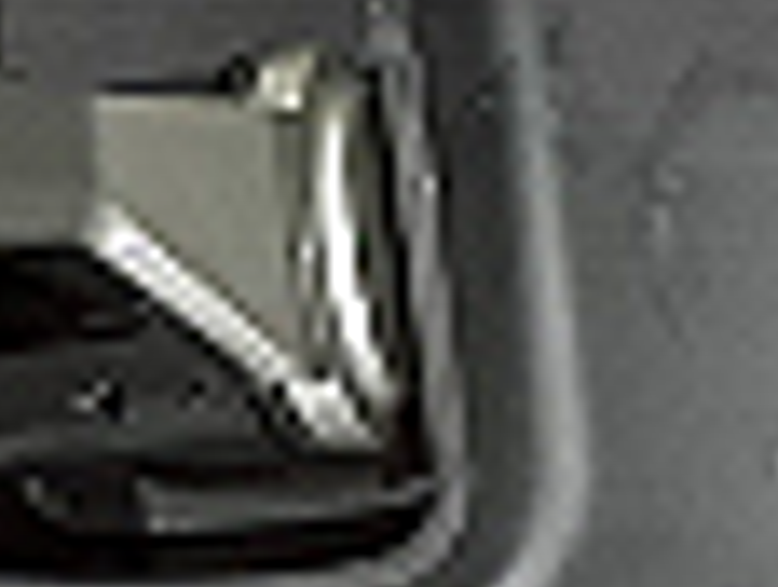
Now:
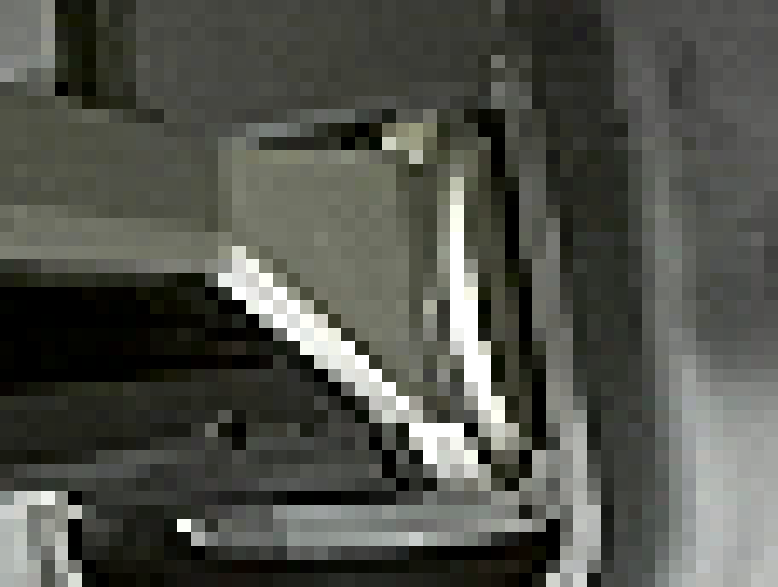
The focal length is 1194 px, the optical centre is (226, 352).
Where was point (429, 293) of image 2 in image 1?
[306, 246]
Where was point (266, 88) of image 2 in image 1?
[141, 34]
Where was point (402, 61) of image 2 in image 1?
[280, 5]
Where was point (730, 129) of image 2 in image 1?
[601, 86]
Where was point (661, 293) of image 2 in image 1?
[532, 250]
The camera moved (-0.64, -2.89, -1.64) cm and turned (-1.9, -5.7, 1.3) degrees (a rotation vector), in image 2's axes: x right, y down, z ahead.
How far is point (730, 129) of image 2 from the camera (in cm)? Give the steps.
Match in image 1: (601, 86)
Lens distortion: small
With the camera's turn undone = (601, 86) rotated by (1.9, 5.7, -1.3) degrees = (733, 23)
Parallax in y = 23 - 129 = -106 px
Pixels from centre = 23 - 352 = -329 px
Depth = (focal length * move down - pixels from centre * move ahead) / parallax = (1194 * (-2.89) - (-329) * (-1.64)) / (-106) = (-3450.66 - 539.56) / (-106) = -3990.22 / (-106) = 37.6 cm
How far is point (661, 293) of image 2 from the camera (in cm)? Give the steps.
Match in image 1: (532, 250)
Lens distortion: small
With the camera's turn undone = (532, 250) rotated by (1.9, 5.7, -1.3) degrees = (661, 198)
Parallax in y = 198 - 293 = -95 px
Pixels from centre = 198 - 352 = -154 px
Depth = (focal length * move down - pixels from centre * move ahead) / parallax = (1194 * (-2.89) - (-154) * (-1.64)) / (-95) = (-3450.66 - 252.56) / (-95) = -3703.22 / (-95) = 39.0 cm
